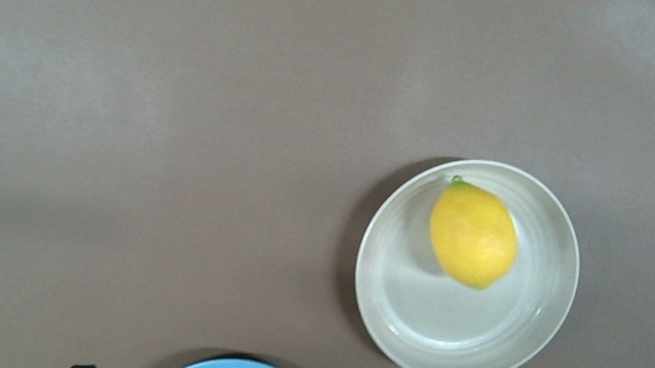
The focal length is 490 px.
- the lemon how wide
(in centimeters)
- about 7.0 cm
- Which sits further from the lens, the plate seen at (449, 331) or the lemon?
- the plate
